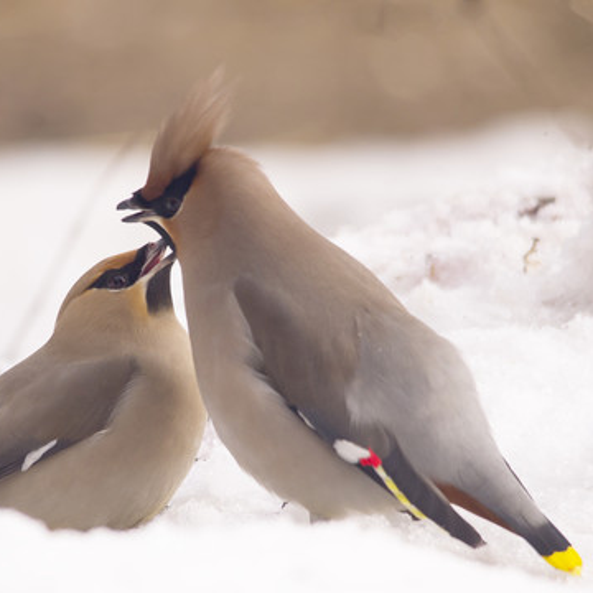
Question: Tell me the width of the bird with raised crest at (x=322, y=351) in the real world. (Unit: cm) No need to be exact.
Answer: Approx. 7 centimetres.

Question: Quick one: depth of the bird with raised crest at (x=322, y=351), in cm? No need to be exact.
Answer: Approx. 60 centimetres.

Question: Give an estimate of the overall length of the bird with raised crest at (x=322, y=351). (Unit: cm) No need to be exact.
Answer: Approx. 18 centimetres.

